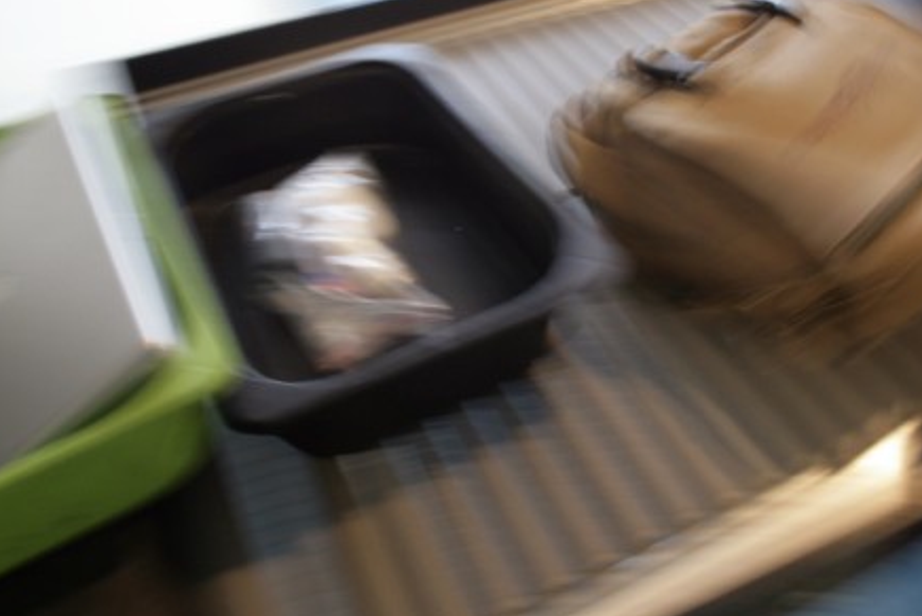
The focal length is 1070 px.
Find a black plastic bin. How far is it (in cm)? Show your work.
Position in the image: (436, 238)
Edge pixels: (187, 106), (529, 360)
Apparent span = √((529 - 187)² + (360 - 106)²) = 426 px
Physical span ≈ 41.3 cm
Depth = focal length · physical span / apparent span = 1070 · 41.3 / 426 = 103.7 cm
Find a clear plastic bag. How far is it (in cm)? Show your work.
Position in the image: (339, 263)
Edge pixels: (294, 174), (381, 350)
Apparent span = √((381 - 294)² + (350 - 174)²) = 196 px
Physical span ≈ 17.2 cm
Depth = focal length · physical span / apparent span = 1070 · 17.2 / 196 = 93.9 cm
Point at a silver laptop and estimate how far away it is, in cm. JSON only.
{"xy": [11, 312], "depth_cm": 80.8}
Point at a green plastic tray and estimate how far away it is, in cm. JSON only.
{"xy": [22, 485], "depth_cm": 71.4}
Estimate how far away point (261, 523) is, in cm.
84.5
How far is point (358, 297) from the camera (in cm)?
90.4
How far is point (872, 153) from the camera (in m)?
0.88
